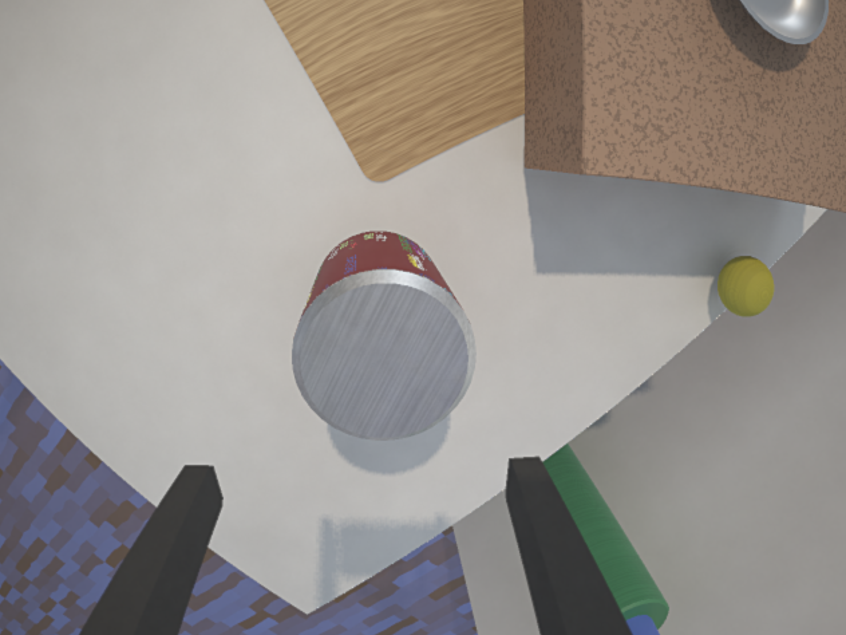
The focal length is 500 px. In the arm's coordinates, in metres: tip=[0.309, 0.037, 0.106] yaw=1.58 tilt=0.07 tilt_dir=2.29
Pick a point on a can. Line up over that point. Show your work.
Can: at (382, 340)
Spot straight below the gripper: (360, 334)
Error right in the image ~ 0.008 m
Error up in the image ~ -0.003 m
Image right, in the arm's axes = (cos(yaw), sin(yaw)) = (cos(1.58), sin(1.58)) = (-0.009, 1.000)
Image up, in the arm's axes = (-sin(yaw), cos(yaw)) = (-1.000, -0.009)
Move = error right * image right + error up * image up = 0.008 * (-0.009, 1.000) + (-0.003) * (-1.000, -0.009) = (0.003, 0.008) m
Target = tip + move = (0.309, 0.037) + (0.003, 0.008) = (0.312, 0.045) m
Distance to move = sqrt(0.003**2 + 0.008**2) = 0.009 m
Lined up to begin with (within 0.02 m)? 0.009 < 0.02, so yes
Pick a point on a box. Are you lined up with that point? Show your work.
Box: at (702, 95)
Spot straight below the gripper: (360, 334)
Error right in the image ~ 0.160 m
Error up in the image ~ 0.103 m
Image right, in the arm's axes = (cos(yaw), sin(yaw)) = (cos(1.58), sin(1.58)) = (-0.009, 1.000)
Image up, in the arm's axes = (-sin(yaw), cos(yaw)) = (-1.000, -0.009)
Move = error right * image right + error up * image up = 0.160 * (-0.009, 1.000) + 0.103 * (-1.000, -0.009) = (-0.104, 0.159) m
Target = tip + move = (0.309, 0.037) + (-0.104, 0.159) = (0.205, 0.196) m
Distance to move = sqrt((-0.104)**2 + 0.159**2) = 0.190 m
Lined up (within 0.02 m)? 0.190 >= 0.02, so no
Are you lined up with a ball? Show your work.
Ball: at (746, 286)
Spot straight below the gripper: (360, 334)
Error right in the image ~ 0.247 m
Error up in the image ~ -0.004 m
Image right, in the arm's axes = (cos(yaw), sin(yaw)) = (cos(1.58), sin(1.58)) = (-0.009, 1.000)
Image up, in the arm's axes = (-sin(yaw), cos(yaw)) = (-1.000, -0.009)
Move = error right * image right + error up * image up = 0.247 * (-0.009, 1.000) + (-0.004) * (-1.000, -0.009) = (0.002, 0.247) m
Target = tip + move = (0.309, 0.037) + (0.002, 0.247) = (0.311, 0.284) m
Distance to move = sqrt(0.002**2 + 0.247**2) = 0.247 m
Lined up (within 0.02 m)? 0.247 >= 0.02, so no
